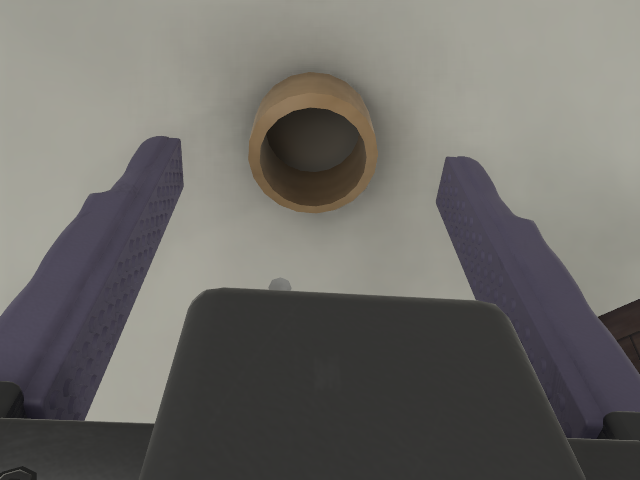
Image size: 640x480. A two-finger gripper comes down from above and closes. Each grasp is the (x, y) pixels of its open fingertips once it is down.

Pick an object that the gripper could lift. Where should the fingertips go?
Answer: [[225, 136], [402, 132]]

